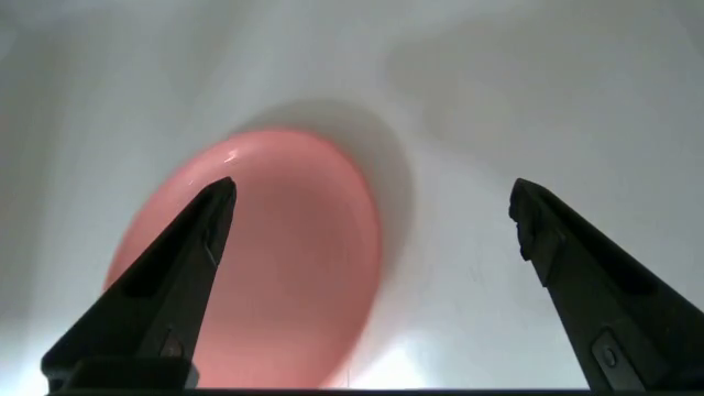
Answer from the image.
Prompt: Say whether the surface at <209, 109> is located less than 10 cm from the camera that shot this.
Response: No.

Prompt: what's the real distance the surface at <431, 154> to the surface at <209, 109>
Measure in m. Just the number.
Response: 0.163

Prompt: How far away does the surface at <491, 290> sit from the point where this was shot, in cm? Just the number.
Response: 13.2

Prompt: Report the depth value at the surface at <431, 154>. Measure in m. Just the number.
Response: 0.164

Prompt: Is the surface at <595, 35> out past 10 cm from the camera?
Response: Yes.

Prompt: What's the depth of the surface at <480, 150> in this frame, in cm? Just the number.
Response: 15.6

